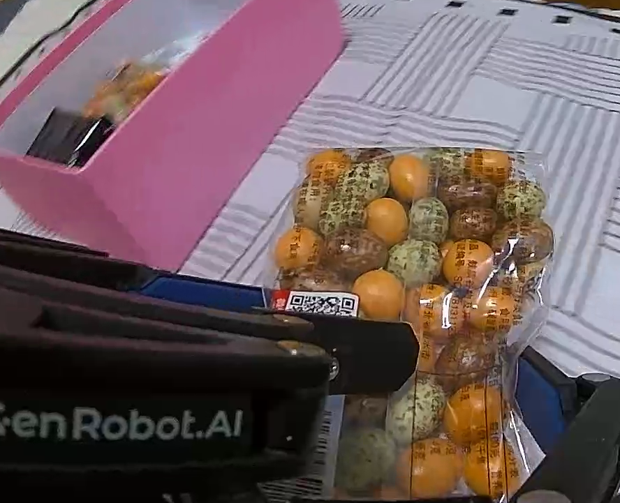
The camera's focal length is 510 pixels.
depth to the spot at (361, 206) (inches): 6
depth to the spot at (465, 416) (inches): 5
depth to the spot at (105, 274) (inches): 5
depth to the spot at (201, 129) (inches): 13
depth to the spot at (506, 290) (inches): 5
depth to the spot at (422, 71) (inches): 16
